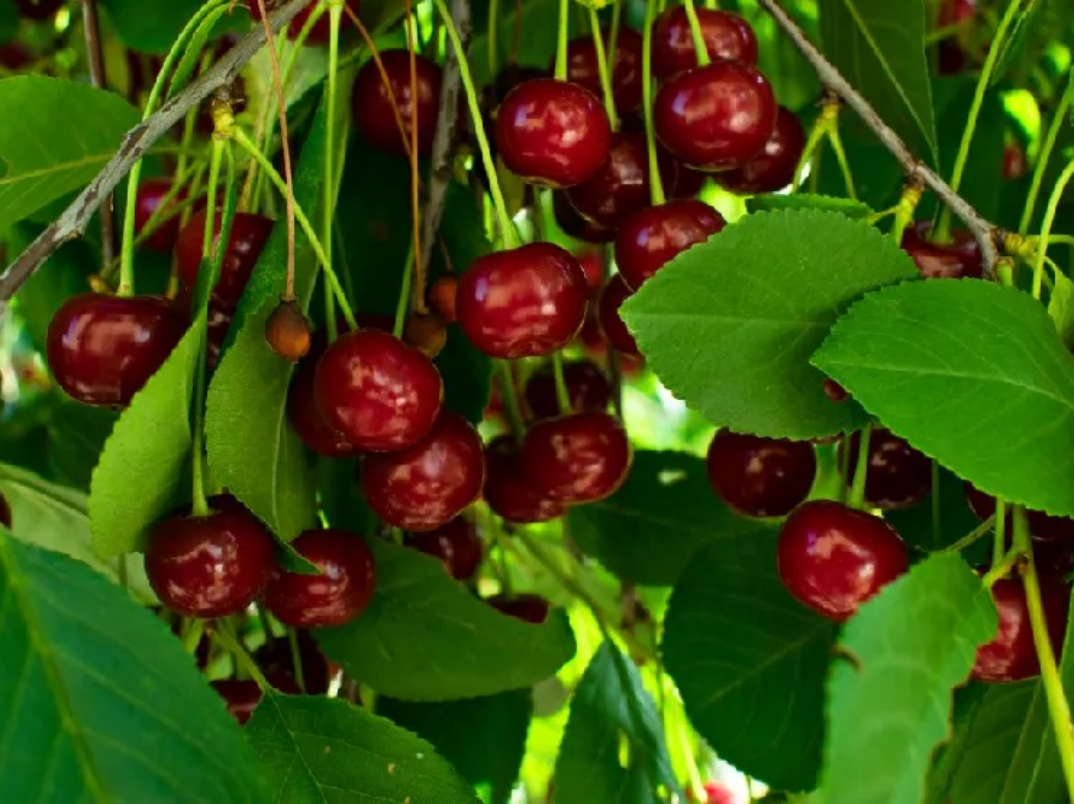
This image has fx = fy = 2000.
1. Give me the width of the dark red cherry located at (110, 345), please. Answer in inches. Digits only.
0.8
2. What's the distance from my viewpoint to the dark red cherry located at (110, 345) in inches? Digits only.
11.5
3. Work out how far the green leaf located at (984, 390) is from the camera's viewpoint. Answer in inches. Digits only.
10.8
